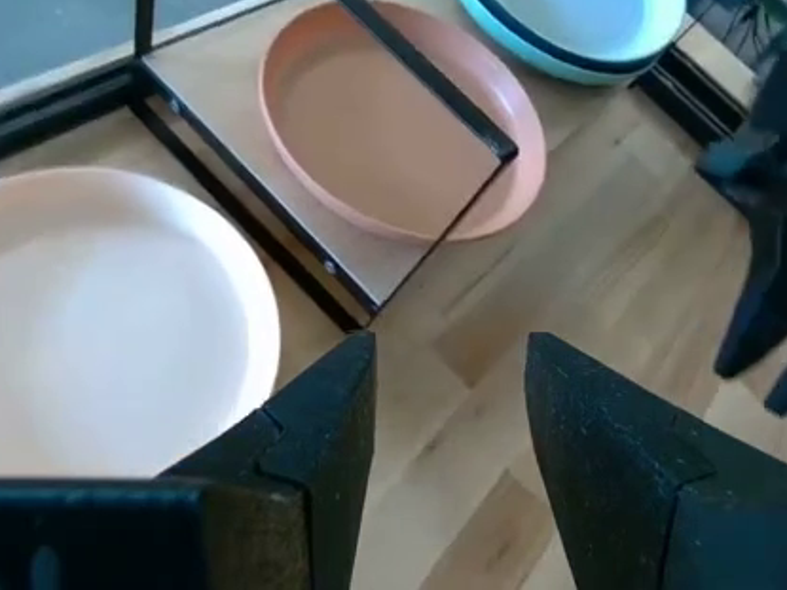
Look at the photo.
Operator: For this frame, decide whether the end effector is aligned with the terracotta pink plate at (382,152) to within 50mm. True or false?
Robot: True
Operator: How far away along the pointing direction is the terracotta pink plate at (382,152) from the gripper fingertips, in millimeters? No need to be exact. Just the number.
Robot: 284
